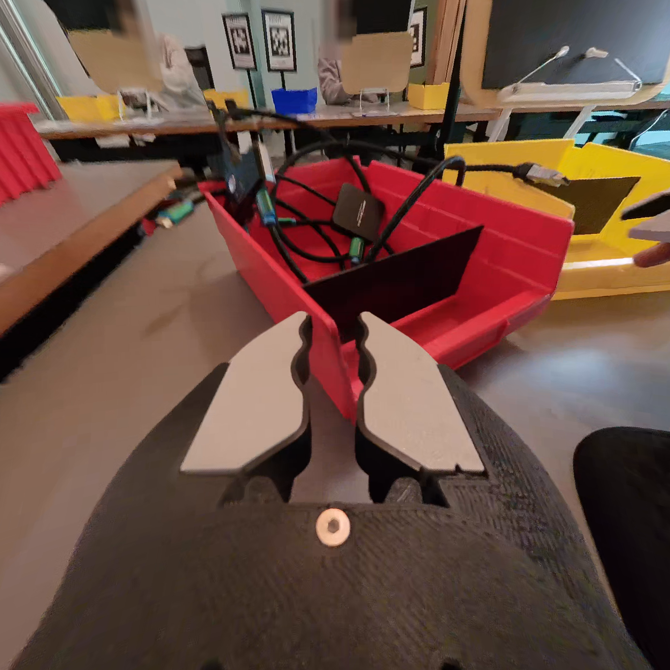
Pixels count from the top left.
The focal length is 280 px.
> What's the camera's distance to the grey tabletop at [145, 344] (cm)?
Approximately 27.3 cm.
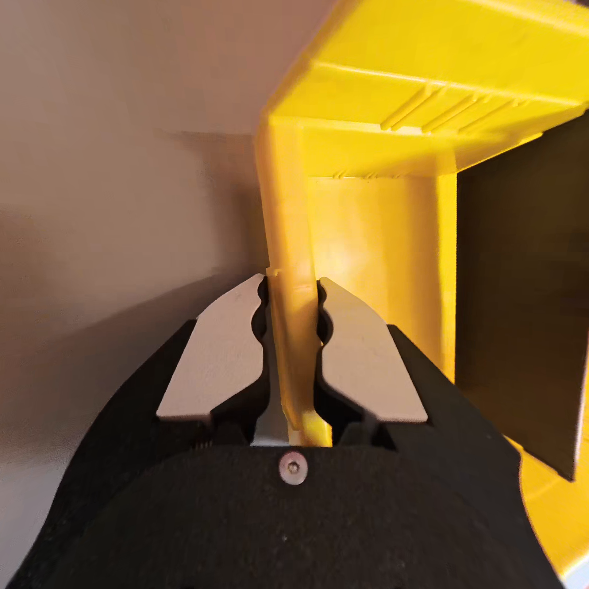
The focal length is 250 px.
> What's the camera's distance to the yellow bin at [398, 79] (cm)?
Approximately 8.5 cm.
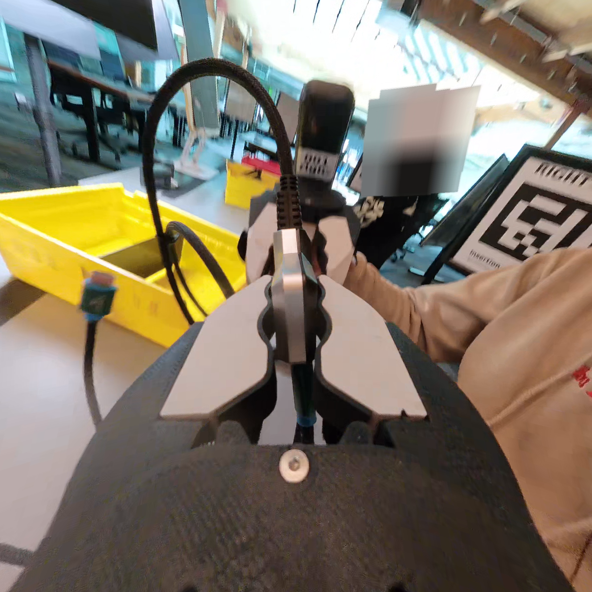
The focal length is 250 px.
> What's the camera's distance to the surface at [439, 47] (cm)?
Approximately 421.7 cm.
